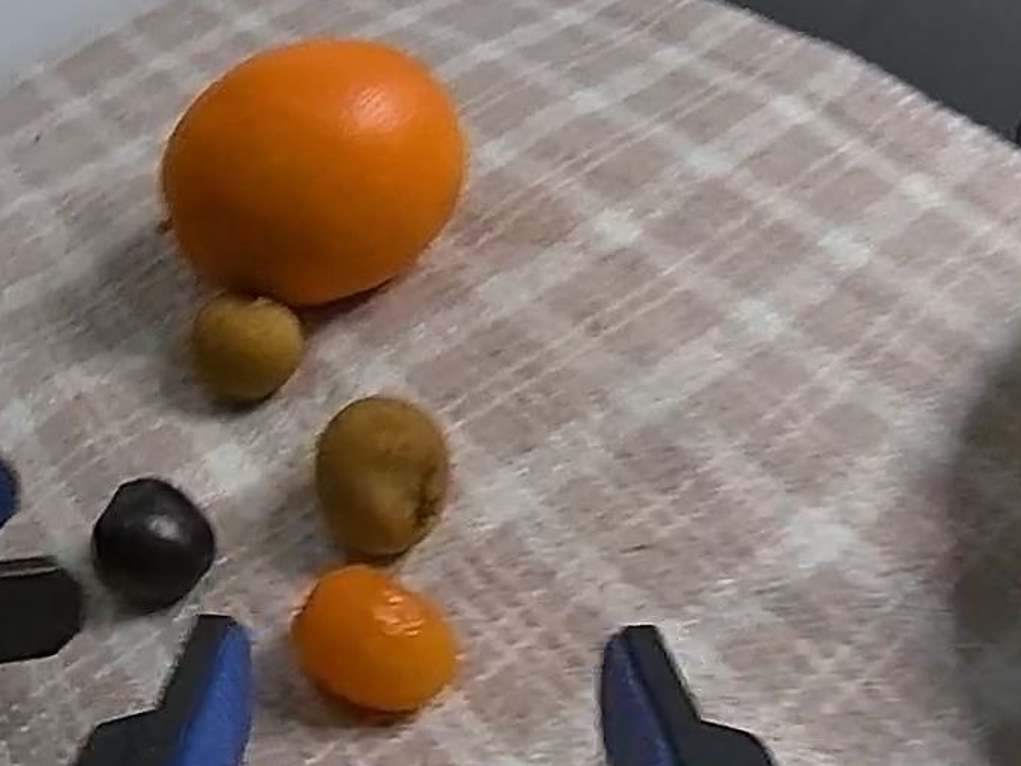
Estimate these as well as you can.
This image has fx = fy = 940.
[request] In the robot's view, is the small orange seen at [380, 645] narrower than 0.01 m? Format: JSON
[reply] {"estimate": false}
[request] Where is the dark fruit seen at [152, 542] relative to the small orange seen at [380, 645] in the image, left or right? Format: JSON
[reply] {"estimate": "left"}
